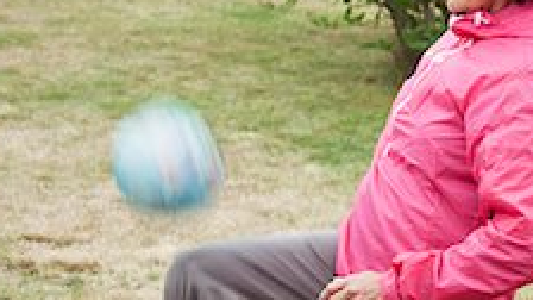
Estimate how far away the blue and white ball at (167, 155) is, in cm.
326.6
